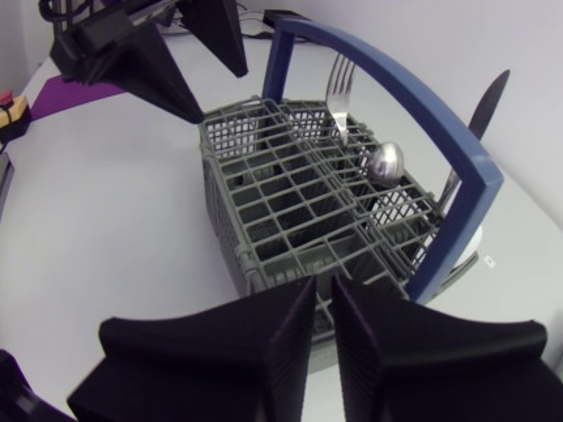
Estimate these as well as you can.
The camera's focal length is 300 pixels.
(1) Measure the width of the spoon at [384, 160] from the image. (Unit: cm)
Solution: about 3.1cm
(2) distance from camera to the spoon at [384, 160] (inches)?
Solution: about 8.3in
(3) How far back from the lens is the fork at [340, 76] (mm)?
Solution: about 217mm
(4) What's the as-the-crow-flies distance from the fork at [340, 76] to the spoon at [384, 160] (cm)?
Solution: about 7.5cm
